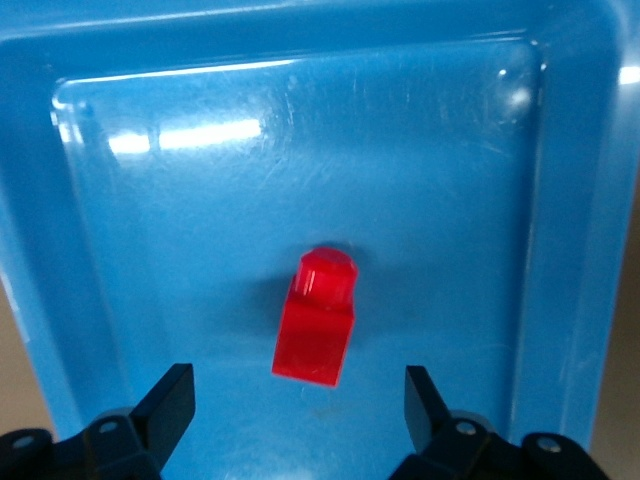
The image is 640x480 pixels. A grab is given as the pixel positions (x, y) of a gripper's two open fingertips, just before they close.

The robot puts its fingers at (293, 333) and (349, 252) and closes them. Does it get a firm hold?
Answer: No

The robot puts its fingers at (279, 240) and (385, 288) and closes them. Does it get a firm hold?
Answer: Yes

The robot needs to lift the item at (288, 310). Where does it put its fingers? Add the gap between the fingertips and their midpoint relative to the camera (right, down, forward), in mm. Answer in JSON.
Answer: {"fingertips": [[263, 292], [371, 314]], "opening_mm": 53, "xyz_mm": [-2, 28, 187]}

